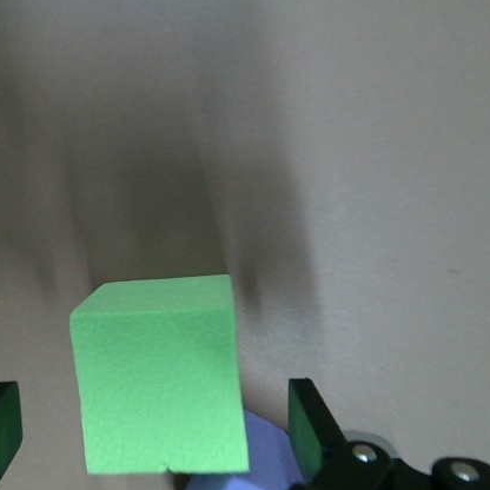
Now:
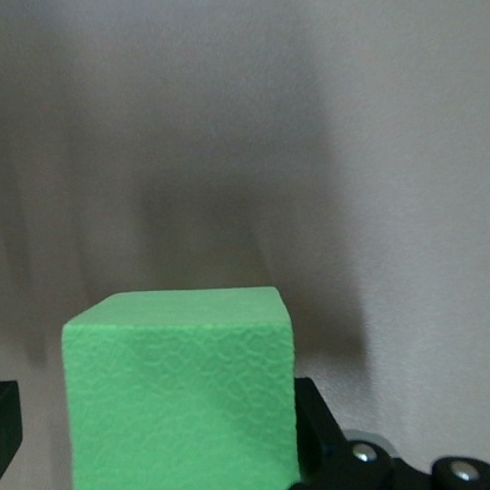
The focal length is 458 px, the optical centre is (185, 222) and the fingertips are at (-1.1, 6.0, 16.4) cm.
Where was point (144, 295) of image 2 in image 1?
[128, 284]
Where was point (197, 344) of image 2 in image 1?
[169, 323]
